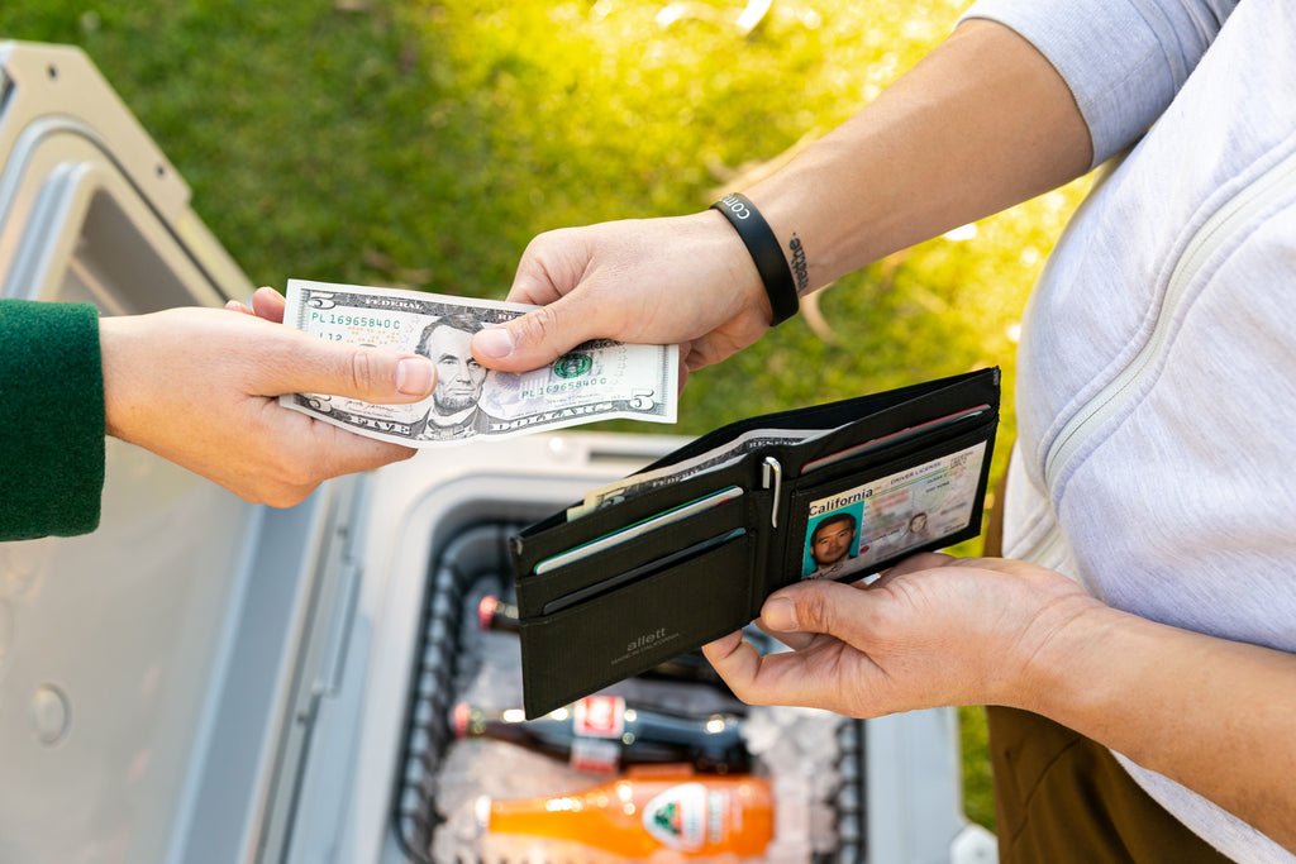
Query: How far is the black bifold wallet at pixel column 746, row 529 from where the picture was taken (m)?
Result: 0.480 m.
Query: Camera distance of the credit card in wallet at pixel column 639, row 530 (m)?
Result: 0.460 m.
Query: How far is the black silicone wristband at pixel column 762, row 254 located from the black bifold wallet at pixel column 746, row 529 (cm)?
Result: 13.4 cm.
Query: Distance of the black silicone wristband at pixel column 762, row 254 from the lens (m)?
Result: 0.547 m.
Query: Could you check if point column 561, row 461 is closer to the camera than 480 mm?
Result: No.
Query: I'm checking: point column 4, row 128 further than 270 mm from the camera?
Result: Yes.
